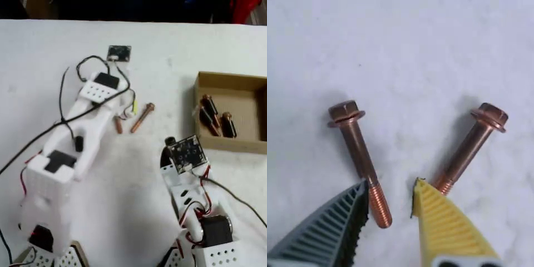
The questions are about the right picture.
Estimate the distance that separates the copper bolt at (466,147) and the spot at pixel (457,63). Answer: They're about 48 mm apart.
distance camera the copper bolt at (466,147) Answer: 144 mm.
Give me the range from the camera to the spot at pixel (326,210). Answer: About 99 mm from the camera.
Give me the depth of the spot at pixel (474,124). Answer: 145 mm.
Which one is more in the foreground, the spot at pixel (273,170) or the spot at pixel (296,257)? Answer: It looks like the spot at pixel (296,257) is nearer.
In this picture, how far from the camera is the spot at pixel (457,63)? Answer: 147 mm or so.
